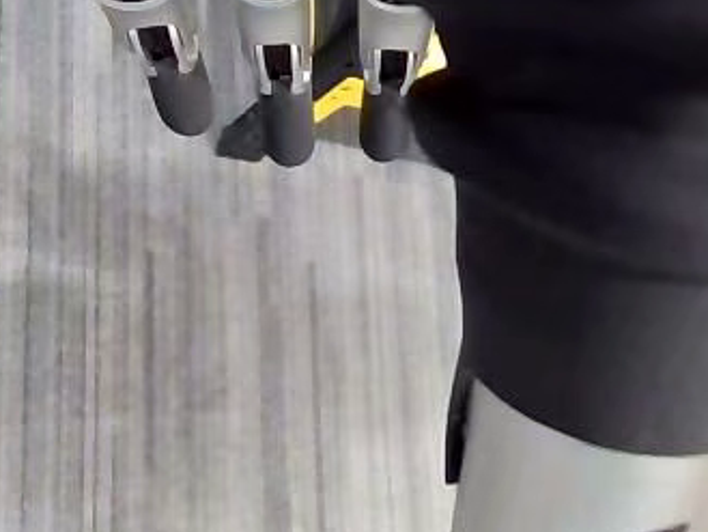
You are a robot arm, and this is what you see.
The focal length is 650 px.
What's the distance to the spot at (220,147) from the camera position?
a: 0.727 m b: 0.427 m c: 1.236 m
a: 0.727 m

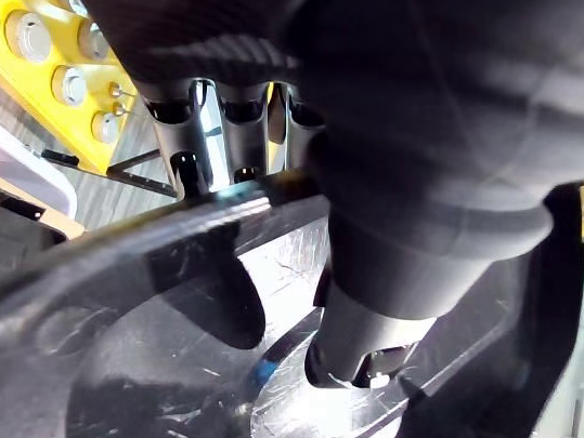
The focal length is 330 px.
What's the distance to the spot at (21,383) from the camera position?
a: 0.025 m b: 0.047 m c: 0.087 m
c: 0.087 m

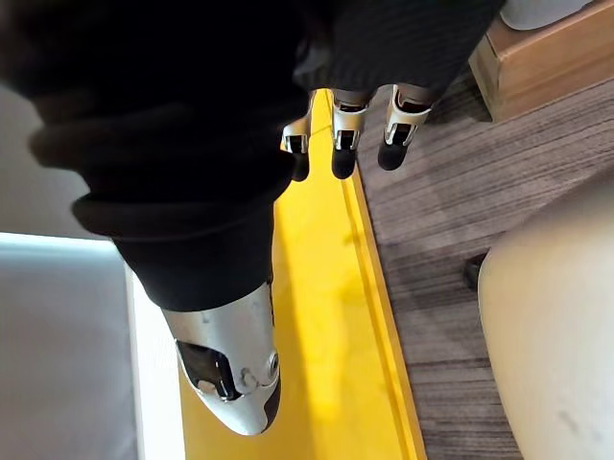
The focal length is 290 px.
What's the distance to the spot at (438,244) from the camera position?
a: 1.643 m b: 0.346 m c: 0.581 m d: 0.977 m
c: 0.581 m

